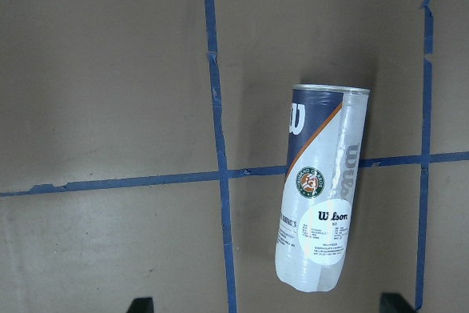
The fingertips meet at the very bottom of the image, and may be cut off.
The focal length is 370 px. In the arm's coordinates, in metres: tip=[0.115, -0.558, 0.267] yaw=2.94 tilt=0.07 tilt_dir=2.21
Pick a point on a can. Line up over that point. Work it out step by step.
Can: pixel (327, 114)
Spot straight below the gripper: (235, 188)
Error right in the picture ≈ 0.085 m
Error up in the picture ≈ 0.083 m
Picture right, in the arm's axes = (cos(yaw), sin(yaw)) = (cos(2.94), sin(2.94)) = (-0.980, 0.200)
Picture up, in the arm's axes = (-sin(yaw), cos(yaw)) = (-0.200, -0.980)
Move = error right × picture right + error up × picture up = 0.085 × (-0.980, 0.200) + 0.083 × (-0.200, -0.980) = (-0.100, -0.064) m
Target = tip + move = (0.115, -0.558) + (-0.100, -0.064) = (0.015, -0.622) m
Distance to move = √((-0.100)² + (-0.064)²) = 0.119 m
Lined up already (within 0.02 m)? 0.119 ≥ 0.02, so no
